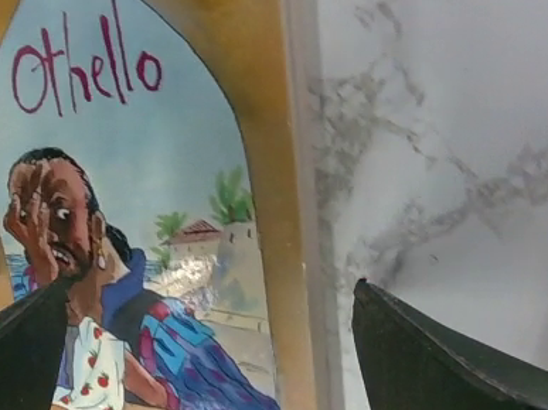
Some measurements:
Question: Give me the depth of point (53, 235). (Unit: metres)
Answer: I'd estimate 0.182 m.

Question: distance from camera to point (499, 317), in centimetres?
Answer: The depth is 14.9 cm.

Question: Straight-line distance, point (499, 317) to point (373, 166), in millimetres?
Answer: About 51 mm apart.

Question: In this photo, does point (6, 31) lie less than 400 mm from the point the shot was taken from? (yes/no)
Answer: yes

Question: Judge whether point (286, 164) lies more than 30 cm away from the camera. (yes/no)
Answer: no

